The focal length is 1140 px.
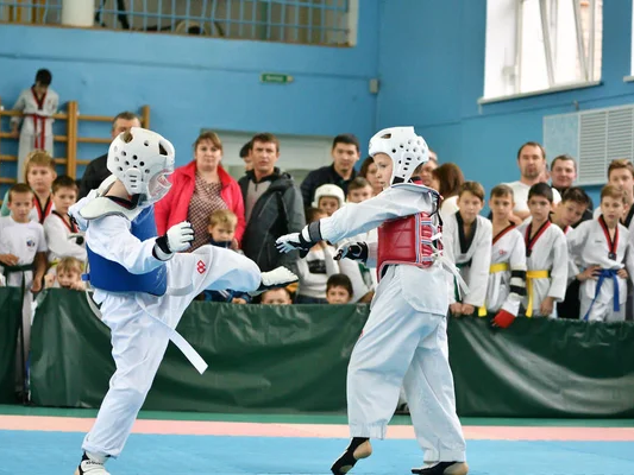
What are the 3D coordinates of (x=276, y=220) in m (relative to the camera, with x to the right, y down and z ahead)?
(-0.31, -0.13, 8.85)

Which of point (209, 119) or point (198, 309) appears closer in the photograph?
point (198, 309)

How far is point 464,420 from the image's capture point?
8822 mm

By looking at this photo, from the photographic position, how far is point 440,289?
5.96m

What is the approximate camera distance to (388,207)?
5803 millimetres

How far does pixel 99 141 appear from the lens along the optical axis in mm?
15955

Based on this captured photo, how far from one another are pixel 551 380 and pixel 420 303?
12.5ft

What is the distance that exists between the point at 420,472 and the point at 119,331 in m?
1.73

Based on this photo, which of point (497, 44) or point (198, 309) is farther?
point (497, 44)

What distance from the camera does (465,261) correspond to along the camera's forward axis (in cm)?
863

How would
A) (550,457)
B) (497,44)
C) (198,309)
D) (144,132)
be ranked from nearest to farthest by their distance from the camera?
(144,132)
(550,457)
(198,309)
(497,44)

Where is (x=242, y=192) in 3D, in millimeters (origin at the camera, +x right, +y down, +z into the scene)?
(-604, -359, 9207)

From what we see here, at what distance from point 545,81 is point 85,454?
1105cm

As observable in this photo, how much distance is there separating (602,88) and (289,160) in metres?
5.15

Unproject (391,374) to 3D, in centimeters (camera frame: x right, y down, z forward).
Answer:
(39, 71, 590)

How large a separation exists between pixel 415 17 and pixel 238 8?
2676 mm

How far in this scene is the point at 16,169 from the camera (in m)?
15.8

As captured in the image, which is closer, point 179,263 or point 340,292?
point 179,263

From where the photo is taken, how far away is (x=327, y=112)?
17109 millimetres

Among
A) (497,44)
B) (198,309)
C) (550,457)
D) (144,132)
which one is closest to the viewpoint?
(144,132)

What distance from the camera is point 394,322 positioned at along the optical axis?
586 centimetres

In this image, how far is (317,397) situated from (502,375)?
152 cm

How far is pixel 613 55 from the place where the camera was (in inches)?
527
